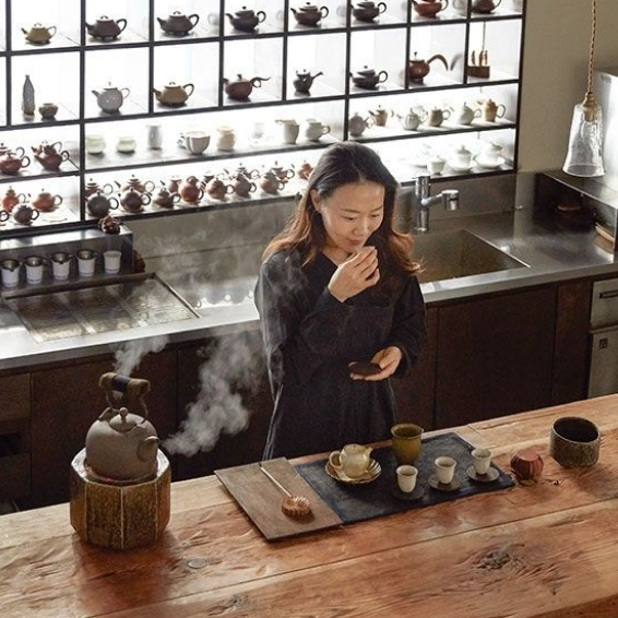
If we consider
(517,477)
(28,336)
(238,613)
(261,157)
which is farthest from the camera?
(261,157)

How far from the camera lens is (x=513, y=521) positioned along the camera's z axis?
352 cm

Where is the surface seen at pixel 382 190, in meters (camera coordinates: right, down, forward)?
(0.21, -0.34, 3.99)

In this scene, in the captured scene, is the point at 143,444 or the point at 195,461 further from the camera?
the point at 195,461

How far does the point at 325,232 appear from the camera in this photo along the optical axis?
409 cm

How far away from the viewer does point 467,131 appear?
6052mm

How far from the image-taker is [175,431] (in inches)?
195

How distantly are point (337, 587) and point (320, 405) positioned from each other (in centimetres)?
96

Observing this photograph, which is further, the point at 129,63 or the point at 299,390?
the point at 129,63

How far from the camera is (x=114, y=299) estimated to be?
16.9 feet

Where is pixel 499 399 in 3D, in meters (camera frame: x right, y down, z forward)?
(0.77, 0.36, 5.60)

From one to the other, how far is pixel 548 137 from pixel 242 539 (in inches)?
132

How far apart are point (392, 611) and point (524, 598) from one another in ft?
1.02

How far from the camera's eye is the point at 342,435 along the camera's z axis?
13.6 feet

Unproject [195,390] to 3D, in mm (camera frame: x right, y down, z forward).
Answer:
(-400, 288, 4941)

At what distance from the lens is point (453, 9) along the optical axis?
5909mm

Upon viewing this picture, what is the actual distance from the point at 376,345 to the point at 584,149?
2.78 feet

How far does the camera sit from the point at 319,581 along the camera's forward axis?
3231 mm

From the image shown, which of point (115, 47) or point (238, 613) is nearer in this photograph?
point (238, 613)

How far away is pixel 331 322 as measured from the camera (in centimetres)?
389

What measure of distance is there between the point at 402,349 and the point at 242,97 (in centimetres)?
179

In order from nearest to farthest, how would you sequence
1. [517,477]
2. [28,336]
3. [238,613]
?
[238,613] < [517,477] < [28,336]

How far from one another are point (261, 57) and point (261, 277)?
73.0 inches
